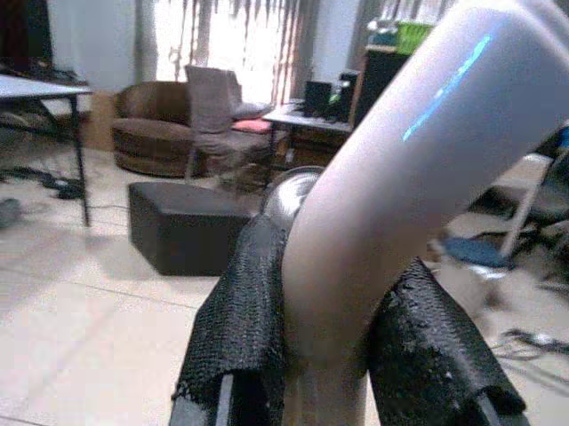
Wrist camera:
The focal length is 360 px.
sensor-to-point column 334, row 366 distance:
2.8 inches
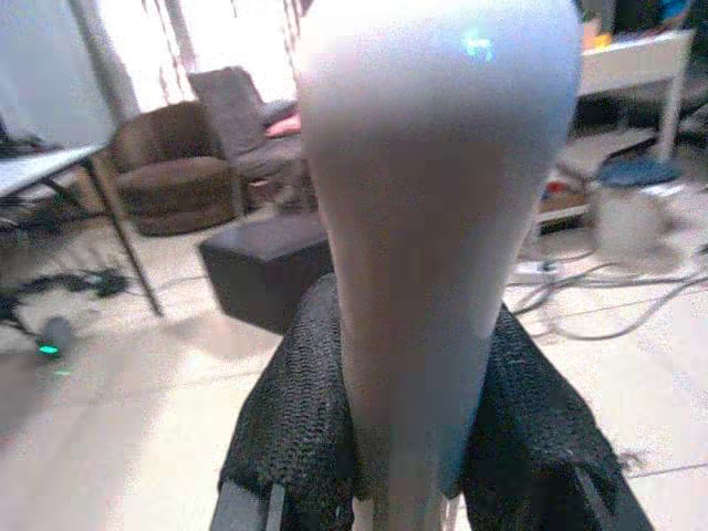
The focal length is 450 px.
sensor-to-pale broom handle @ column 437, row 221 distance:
2.3 inches
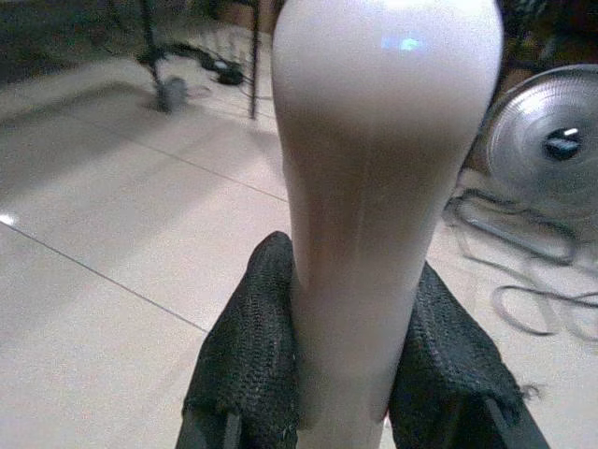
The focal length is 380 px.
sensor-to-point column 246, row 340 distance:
2.3 inches
